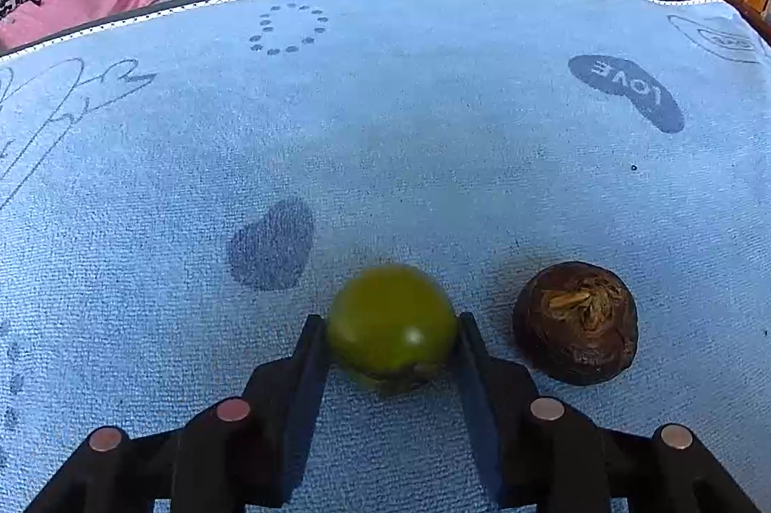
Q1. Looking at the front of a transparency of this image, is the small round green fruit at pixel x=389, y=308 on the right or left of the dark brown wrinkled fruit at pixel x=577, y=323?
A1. left

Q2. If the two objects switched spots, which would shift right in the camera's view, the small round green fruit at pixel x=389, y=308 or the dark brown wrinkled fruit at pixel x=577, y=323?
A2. the small round green fruit

